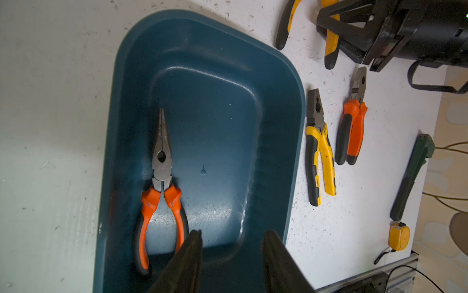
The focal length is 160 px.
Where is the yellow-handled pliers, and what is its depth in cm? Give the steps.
Position in the image: (317, 143)
Endpoints: (305, 148), (330, 146)
Span in pixels = √((330 - 305)² + (148 - 146)²) = 25 px
True span ≈ 4.2 cm
Distance = focal length · true span / span in pixels = 160 · 4.2 / 25 = 26.9 cm
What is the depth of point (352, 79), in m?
0.298
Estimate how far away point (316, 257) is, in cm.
30.5
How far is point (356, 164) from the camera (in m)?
0.329
